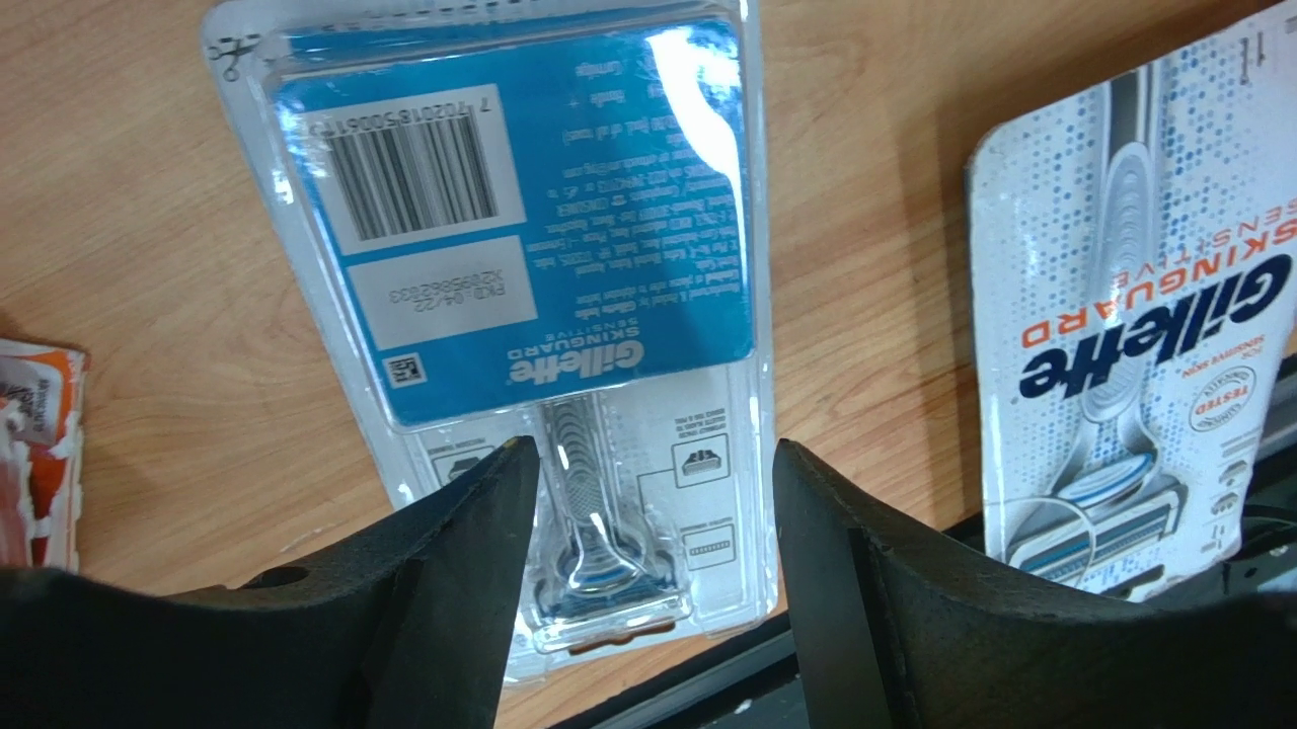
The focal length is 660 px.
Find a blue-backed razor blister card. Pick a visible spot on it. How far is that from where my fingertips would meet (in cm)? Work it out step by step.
Where the fingertips would meet: pixel (654, 455), depth: about 14.9 cm
Blue-backed razor blister card: pixel (518, 273), depth: about 12.8 cm
Ahead = object depth - fingertip depth = 12.8 - 14.9 = -2.1 cm
Right of the fingertips: about -2.6 cm
Down from the fingertips: about -3.8 cm
Straight-line distance = sqrt(ahead^2 + right^2 + down^2) = sqrt((-2.1)^2 + (-2.6)^2 + (-3.8)^2) = 5.1 cm
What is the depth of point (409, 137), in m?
0.112
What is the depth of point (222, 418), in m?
0.150
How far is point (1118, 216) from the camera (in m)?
0.155
